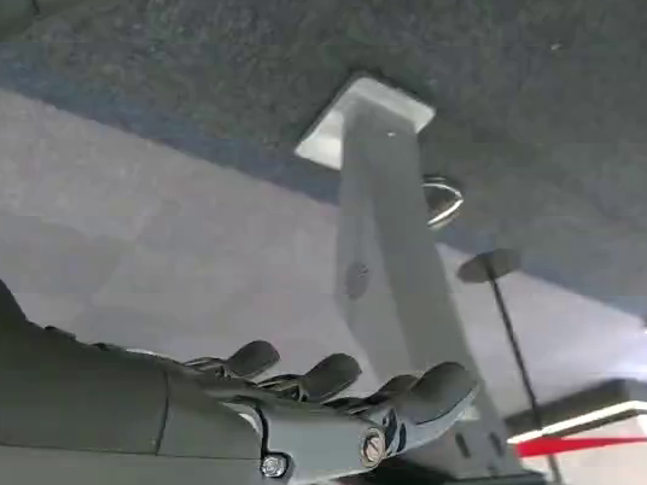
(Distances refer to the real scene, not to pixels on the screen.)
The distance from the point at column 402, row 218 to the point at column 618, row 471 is 4.119 metres.
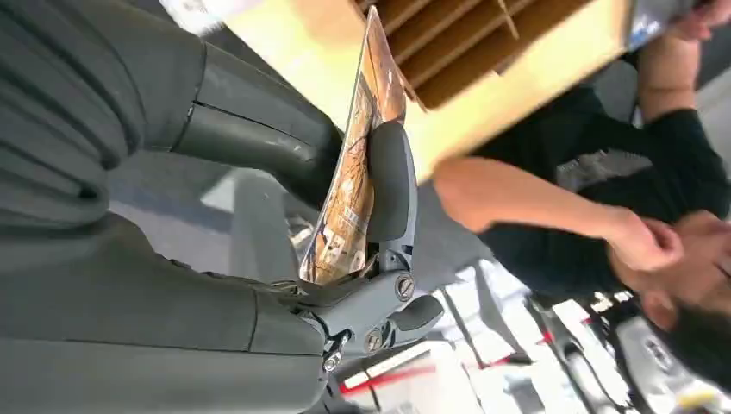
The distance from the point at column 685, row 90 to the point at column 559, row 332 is 1.321 metres.
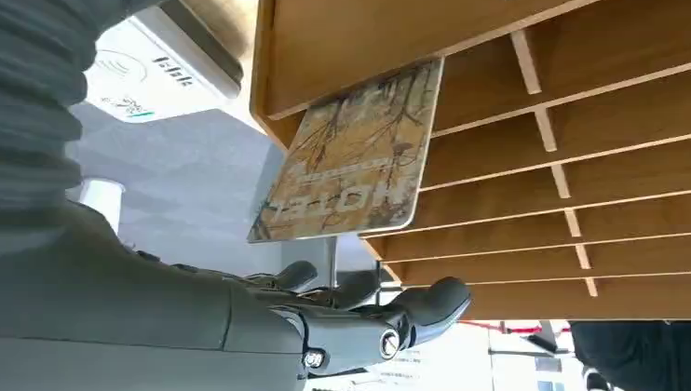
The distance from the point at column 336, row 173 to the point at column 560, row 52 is 0.077 metres.
